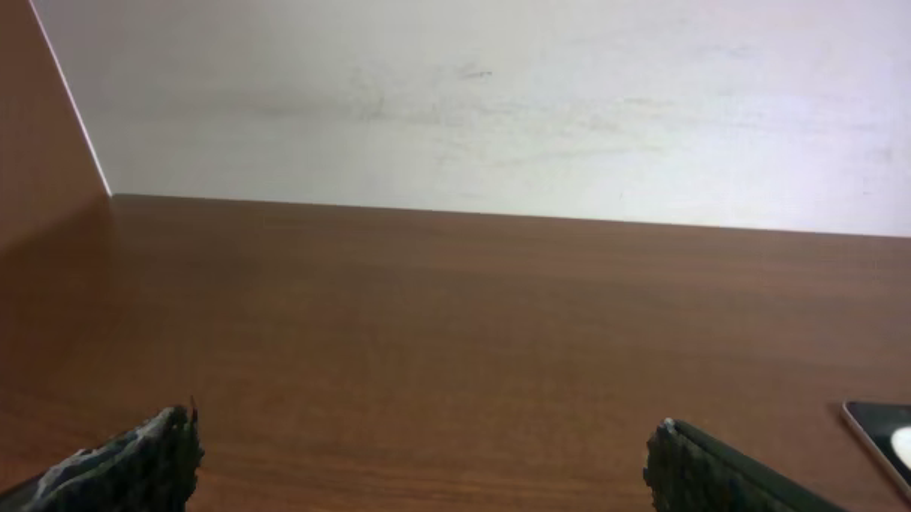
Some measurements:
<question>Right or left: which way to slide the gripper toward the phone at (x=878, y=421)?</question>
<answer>right</answer>
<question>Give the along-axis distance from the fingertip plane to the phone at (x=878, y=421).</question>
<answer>173mm</answer>
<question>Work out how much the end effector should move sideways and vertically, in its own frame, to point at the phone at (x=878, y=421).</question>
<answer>right 296mm, then down 158mm</answer>
